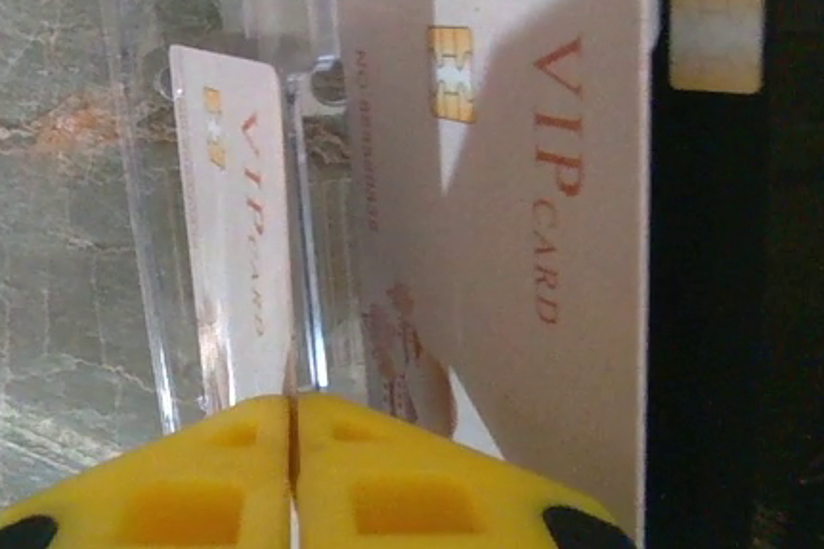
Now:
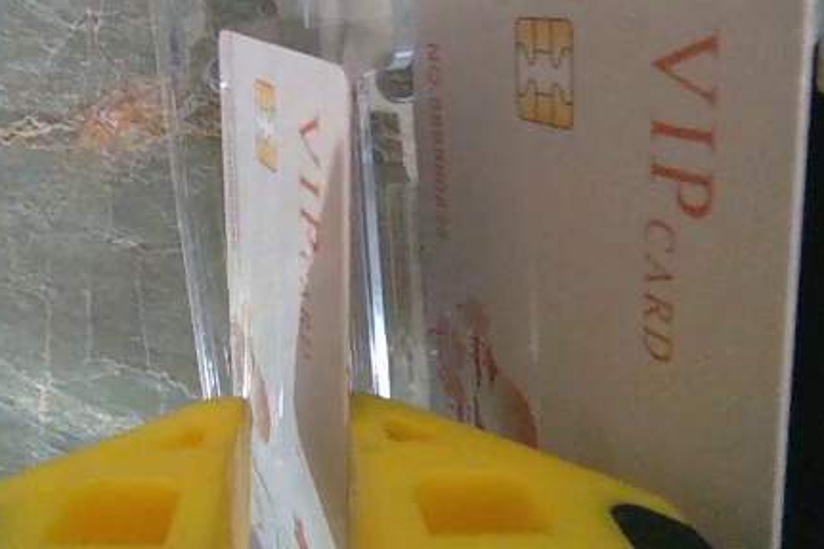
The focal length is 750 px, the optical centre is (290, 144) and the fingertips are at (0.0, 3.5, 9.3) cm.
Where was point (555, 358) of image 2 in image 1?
[466, 331]
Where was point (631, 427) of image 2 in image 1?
[529, 386]
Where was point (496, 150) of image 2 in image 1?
[412, 144]
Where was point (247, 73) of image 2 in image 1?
[196, 81]
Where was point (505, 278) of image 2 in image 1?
[424, 260]
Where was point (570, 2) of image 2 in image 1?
[469, 12]
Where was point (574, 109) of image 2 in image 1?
[475, 106]
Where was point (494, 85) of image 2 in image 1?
[411, 86]
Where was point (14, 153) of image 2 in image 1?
out of view
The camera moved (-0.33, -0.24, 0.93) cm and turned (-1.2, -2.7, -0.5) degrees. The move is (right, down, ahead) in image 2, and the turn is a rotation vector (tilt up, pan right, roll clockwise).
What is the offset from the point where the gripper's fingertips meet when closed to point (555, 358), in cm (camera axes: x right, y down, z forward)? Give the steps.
Match in image 1: (466, 331)
Lens distortion: small
With the camera's turn undone = (466, 331) rotated by (1.2, 2.7, 0.5) degrees = (501, 318)
Parallax in x = 501 - 555 = -54 px
Pixels from centre = 501 - 290 = 211 px
Depth = (focal length × move right - pixels from centre × move ahead) / parallax = (750 × (-0.33) - 211 × 0.93) / (-54) = (-247.5 - 196.23) / (-54) = -443.73 / (-54) = 8.2 cm
Right of the camera = (x - centre x) × depth / focal length = (555 - 290) × 8.2 / 750 = 2.9 cm
Down from the camera = (y - centre y) × depth / focal length = (358 - 144) × 8.2 / 750 = 2.3 cm
From the fingertips = (right, down, depth) - fingertips = (2.9, 2.3, 8.2) - (0.0, 3.5, 9.3) = (2.9, -1.2, -1.1) cm
Would closing now pinch that exact spot? maybe
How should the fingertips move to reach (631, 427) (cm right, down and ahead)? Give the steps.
Match in image 1: (529, 386)
Lens distortion: small
With the camera's turn undone = (529, 386) rotated by (1.2, 2.7, 0.5) degrees = (565, 375)
Parallax in x = 565 - 631 = -66 px
Pixels from centre = 565 - 290 = 275 px
Depth = (focal length × move right - pixels from centre × move ahead) / parallax = (750 × (-0.33) - 275 × 0.93) / (-66) = (-247.5 - 255.75) / (-66) = -503.25 / (-66) = 7.6 cm
Right of the camera = (x - centre x) × depth / focal length = (631 - 290) × 7.6 / 750 = 3.5 cm
Down from the camera = (y - centre y) × depth / focal length = (427 - 144) × 7.6 / 750 = 2.9 cm
From the fingertips = (right, down, depth) - fingertips = (3.5, 2.9, 7.6) - (0.0, 3.5, 9.3) = (3.5, -0.6, -1.7) cm
Would closing now pinch that exact spot? maybe
